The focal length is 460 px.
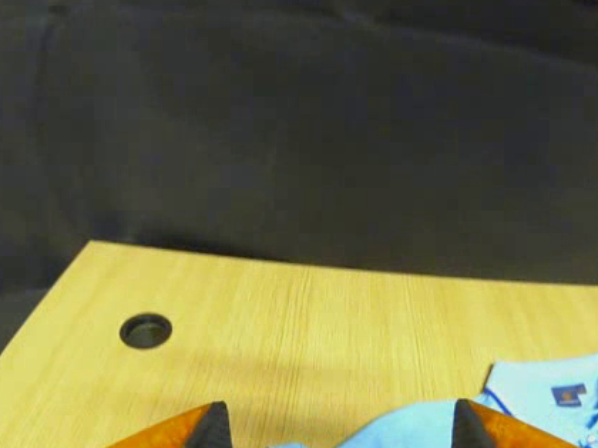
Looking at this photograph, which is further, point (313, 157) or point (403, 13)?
point (313, 157)

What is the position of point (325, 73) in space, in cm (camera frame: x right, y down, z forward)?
(2.1, -15.4, 38.9)

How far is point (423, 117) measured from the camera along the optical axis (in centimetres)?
39.9

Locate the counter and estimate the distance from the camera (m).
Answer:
[346,334], 0.451 m

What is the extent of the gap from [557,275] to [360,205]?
10.86 inches

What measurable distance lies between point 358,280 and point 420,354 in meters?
0.137

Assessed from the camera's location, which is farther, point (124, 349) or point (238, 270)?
point (238, 270)

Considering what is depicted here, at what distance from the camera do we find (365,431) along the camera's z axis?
1.115ft

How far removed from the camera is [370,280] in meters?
0.530

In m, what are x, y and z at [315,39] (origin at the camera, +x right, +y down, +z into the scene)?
(0.011, -0.184, 0.369)

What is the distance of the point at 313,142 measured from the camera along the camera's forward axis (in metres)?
0.436

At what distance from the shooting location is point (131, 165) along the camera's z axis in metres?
0.483

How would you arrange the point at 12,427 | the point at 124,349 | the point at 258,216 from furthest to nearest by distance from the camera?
1. the point at 258,216
2. the point at 124,349
3. the point at 12,427

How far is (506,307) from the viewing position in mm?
487

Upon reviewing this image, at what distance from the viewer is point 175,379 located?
38.8cm

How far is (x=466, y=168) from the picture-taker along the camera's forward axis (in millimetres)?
423

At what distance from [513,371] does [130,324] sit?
0.393 meters

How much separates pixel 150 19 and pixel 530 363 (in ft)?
1.767
